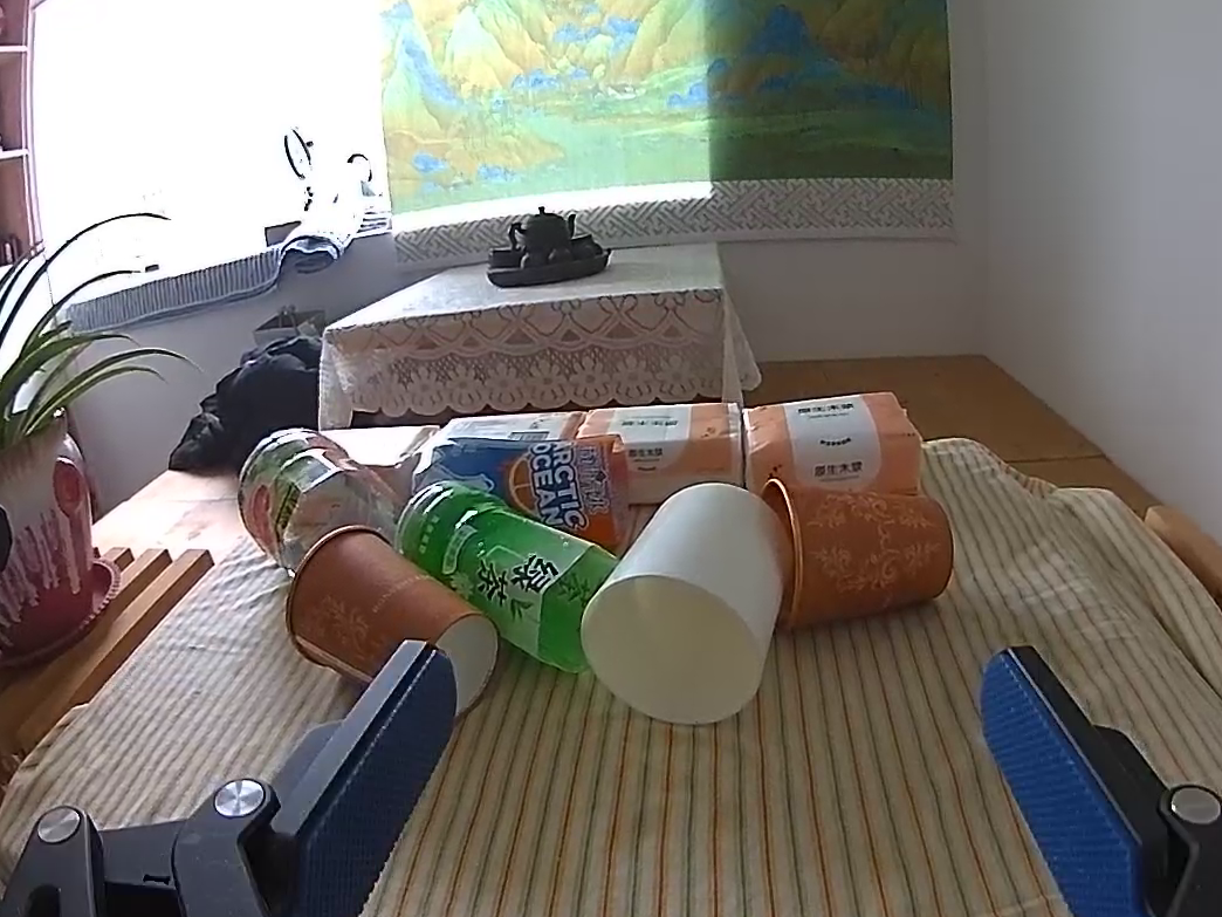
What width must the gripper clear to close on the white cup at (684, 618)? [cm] 6.8 centimetres
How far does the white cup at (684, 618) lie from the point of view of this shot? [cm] 26.6 centimetres
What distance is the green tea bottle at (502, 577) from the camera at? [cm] 30.9 centimetres
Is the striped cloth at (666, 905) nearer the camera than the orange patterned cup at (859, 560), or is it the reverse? the striped cloth
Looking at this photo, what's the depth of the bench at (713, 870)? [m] 0.219 metres
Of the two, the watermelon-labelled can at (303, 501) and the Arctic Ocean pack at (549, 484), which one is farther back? the Arctic Ocean pack
